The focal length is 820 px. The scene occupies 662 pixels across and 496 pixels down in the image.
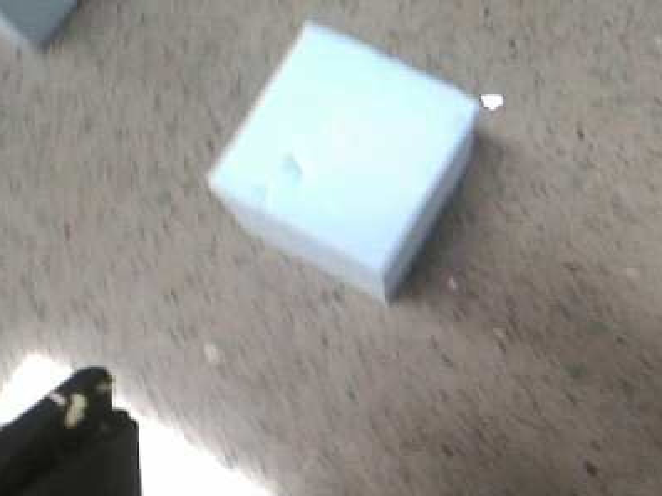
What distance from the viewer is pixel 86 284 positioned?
29.7cm

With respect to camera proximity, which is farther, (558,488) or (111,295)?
(111,295)

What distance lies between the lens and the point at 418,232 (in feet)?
0.840

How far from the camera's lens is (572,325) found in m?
0.281

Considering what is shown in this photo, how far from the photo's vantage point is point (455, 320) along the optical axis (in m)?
0.284

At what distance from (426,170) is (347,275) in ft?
0.171

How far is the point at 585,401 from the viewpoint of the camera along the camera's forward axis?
0.903 feet

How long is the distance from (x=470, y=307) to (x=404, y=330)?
0.024 meters

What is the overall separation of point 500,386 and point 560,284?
0.136ft

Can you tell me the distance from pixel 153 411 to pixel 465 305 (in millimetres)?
110

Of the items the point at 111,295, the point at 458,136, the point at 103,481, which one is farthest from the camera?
the point at 111,295

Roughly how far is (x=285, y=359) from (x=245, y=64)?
11.2cm

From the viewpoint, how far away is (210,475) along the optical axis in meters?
0.279

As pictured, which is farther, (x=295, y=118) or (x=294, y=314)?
(x=294, y=314)

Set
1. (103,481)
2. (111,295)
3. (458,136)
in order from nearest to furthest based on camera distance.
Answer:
(103,481)
(458,136)
(111,295)

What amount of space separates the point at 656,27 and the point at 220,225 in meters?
0.180

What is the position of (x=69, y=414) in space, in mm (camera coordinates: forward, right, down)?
(102, -31, 19)

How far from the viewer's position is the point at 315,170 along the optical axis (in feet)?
0.778

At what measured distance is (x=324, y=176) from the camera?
9.30 inches

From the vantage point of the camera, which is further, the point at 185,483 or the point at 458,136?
the point at 185,483

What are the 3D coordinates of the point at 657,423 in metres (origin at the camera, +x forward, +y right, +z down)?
(0.272, 0.108, 0.058)

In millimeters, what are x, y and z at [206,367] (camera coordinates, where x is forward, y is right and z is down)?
(287, -42, 40)

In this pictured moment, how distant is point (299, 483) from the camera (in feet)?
0.908
